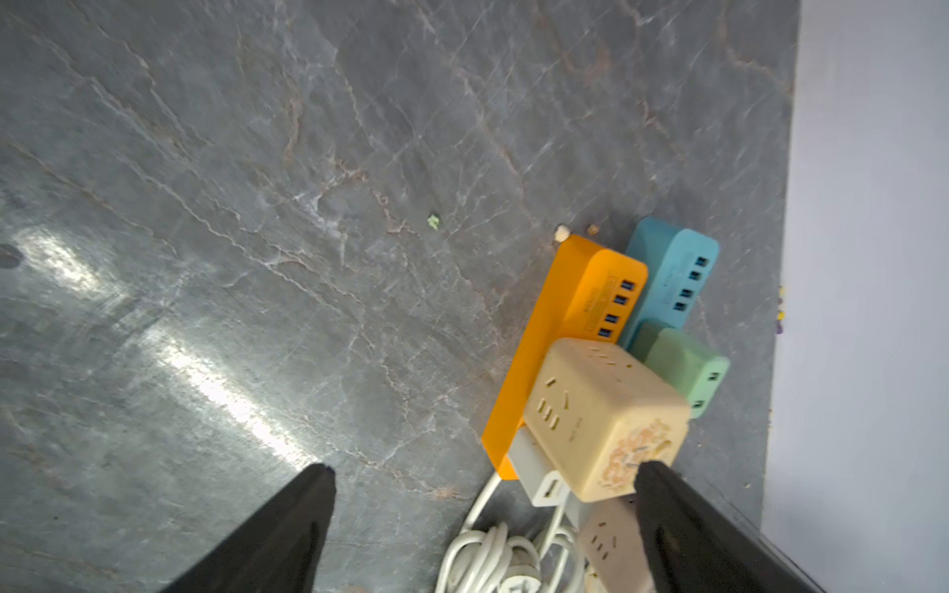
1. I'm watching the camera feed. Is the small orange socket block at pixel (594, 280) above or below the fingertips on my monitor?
Above
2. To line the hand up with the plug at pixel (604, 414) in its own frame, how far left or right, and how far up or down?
5.7 centimetres right / 2.5 centimetres down
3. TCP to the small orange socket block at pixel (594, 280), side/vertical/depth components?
6.8 centimetres right / 0.7 centimetres up / 11.2 centimetres forward
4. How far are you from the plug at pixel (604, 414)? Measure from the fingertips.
About 7.8 centimetres
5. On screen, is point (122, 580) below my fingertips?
Yes
